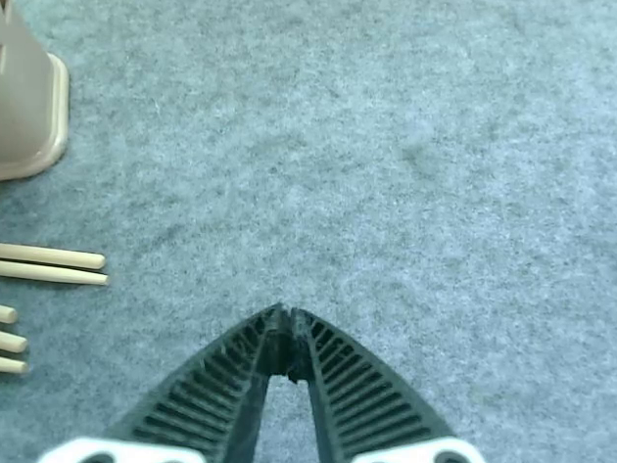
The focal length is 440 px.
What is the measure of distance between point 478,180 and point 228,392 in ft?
0.496

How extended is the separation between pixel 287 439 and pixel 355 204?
0.096 metres

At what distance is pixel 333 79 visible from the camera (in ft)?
0.729

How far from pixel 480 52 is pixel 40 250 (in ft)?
0.746

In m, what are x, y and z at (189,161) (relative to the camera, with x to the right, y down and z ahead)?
(-0.054, -0.032, 0.201)

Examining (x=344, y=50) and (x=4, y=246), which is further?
(x=344, y=50)

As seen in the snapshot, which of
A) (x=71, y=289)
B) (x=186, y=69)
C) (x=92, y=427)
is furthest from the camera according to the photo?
(x=186, y=69)

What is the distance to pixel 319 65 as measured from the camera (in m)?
0.226

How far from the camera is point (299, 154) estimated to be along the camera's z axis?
202mm

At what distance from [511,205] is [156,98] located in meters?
0.173

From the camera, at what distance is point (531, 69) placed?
226mm

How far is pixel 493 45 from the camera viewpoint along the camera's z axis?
23.4 centimetres

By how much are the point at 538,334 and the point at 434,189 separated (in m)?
0.071

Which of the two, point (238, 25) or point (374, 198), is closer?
point (374, 198)

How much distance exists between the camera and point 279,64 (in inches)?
8.92

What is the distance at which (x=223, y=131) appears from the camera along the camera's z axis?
0.208 metres

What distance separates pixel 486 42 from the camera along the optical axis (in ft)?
0.771

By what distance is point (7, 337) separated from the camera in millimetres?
163

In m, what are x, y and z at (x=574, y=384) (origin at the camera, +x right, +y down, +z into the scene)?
(0.097, 0.056, 0.159)

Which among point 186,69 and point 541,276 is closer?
point 541,276

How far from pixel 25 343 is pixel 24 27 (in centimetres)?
13.2

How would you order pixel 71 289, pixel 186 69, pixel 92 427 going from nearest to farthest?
pixel 92 427 → pixel 71 289 → pixel 186 69

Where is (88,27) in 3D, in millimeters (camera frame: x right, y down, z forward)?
(-117, -109, 239)
